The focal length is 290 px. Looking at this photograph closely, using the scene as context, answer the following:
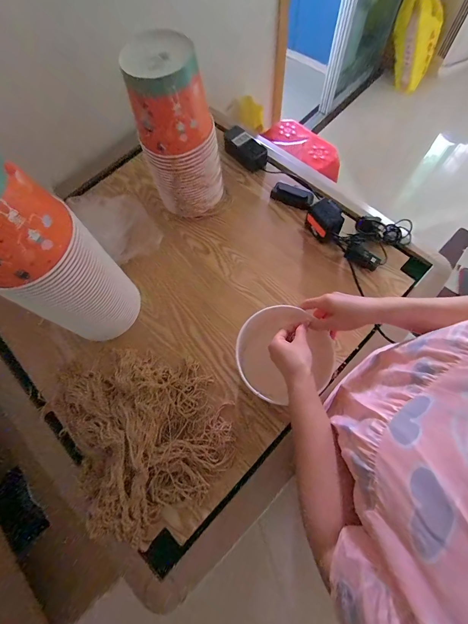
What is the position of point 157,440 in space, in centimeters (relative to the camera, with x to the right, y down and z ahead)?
(-13.5, 22.7, 51.2)

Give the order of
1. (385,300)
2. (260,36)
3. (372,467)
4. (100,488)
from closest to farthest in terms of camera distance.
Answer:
(372,467) → (385,300) → (100,488) → (260,36)

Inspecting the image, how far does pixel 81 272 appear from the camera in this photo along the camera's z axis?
47.9cm

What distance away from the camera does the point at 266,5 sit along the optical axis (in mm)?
1054

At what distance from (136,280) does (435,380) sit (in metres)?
0.597

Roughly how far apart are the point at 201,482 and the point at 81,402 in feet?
0.887

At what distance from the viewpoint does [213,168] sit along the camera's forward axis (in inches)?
26.39

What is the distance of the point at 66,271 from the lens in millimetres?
451

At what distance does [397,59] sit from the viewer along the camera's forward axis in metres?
1.776

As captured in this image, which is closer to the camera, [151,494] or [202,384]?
[151,494]

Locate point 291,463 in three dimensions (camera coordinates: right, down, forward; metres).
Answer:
(0.109, 0.286, 0.546)

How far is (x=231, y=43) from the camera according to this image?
3.995 ft

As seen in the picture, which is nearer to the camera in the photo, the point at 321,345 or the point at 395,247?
the point at 321,345

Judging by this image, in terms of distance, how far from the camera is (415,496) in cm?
22.7

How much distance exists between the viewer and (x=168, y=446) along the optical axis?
1.678 ft

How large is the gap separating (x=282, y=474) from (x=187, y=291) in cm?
42.1

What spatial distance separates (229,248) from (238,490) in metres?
0.510

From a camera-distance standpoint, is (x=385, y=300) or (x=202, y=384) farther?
(x=202, y=384)

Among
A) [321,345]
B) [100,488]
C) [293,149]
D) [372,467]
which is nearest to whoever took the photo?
[372,467]

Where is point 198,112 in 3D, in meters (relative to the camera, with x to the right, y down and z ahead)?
(-0.067, -0.381, 0.550)

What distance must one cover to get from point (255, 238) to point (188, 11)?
112.2 centimetres

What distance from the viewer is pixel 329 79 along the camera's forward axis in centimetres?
187.4

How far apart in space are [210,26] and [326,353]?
1.393m
